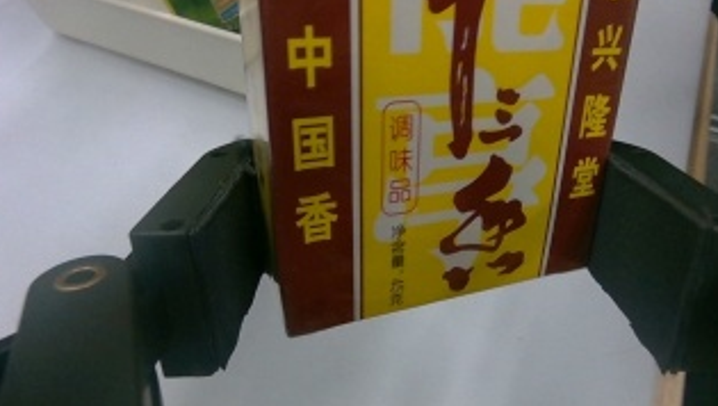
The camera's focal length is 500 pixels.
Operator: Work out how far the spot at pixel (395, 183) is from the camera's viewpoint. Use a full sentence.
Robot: The photo places the spot at pixel (395, 183) at a depth of 7.3 cm.
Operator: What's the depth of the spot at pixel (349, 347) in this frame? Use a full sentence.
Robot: The range from the camera to the spot at pixel (349, 347) is 18.9 cm.
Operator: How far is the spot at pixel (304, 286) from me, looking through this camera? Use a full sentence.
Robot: The camera is separated from the spot at pixel (304, 286) by 7.6 cm.
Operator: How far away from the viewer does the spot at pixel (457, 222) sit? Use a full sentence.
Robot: The spot at pixel (457, 222) sits 7.8 cm from the camera.
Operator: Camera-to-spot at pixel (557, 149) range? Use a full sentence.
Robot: The depth of the spot at pixel (557, 149) is 7.9 cm.
